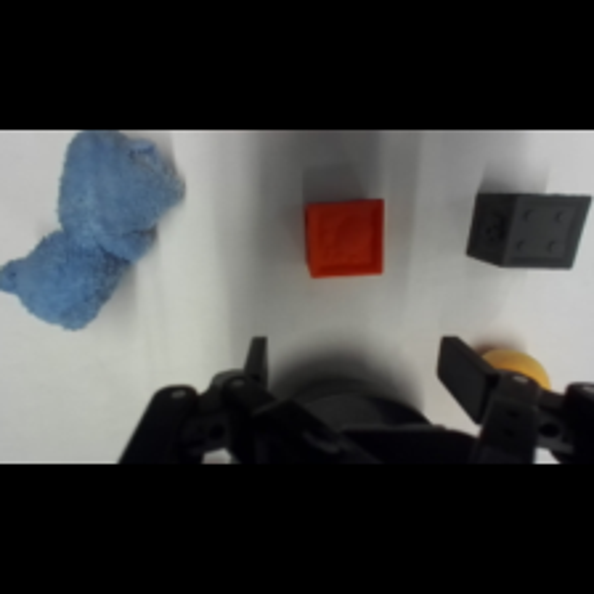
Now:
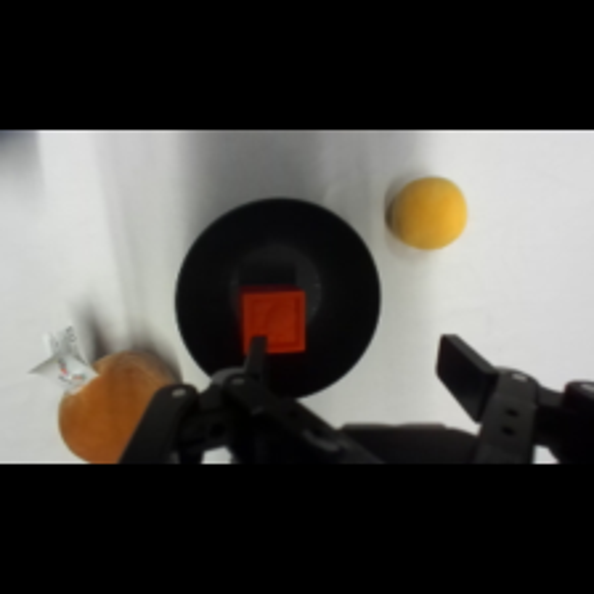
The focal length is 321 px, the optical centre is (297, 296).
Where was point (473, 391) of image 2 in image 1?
on the gripper
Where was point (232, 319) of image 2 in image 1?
hidden
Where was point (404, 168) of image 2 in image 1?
[488, 326]
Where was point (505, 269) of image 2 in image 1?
hidden
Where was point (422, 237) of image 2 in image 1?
hidden
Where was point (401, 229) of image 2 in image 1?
hidden
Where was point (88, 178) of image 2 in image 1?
[180, 321]
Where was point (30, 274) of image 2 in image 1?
[124, 396]
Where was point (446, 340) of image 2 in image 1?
on the gripper
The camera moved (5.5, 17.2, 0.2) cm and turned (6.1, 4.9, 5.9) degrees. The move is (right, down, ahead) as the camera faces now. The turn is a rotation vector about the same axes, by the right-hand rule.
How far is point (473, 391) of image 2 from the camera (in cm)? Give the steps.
Same point in image 1: it moves with the camera, so can't triangulate
Depth by eye ≈ 12.8 cm
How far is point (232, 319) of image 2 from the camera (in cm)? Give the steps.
Same point in image 1: hidden, so can't triangulate
Depth by eye ≈ 31.3 cm
